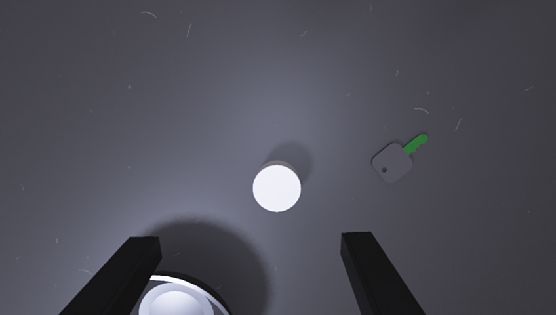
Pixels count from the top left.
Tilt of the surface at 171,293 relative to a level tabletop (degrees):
1
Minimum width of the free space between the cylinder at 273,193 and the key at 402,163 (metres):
0.058
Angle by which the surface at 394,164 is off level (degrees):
0
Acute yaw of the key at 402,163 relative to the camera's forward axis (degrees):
46
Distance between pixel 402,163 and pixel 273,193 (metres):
0.102
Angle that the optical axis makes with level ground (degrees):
81
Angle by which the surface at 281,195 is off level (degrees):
0
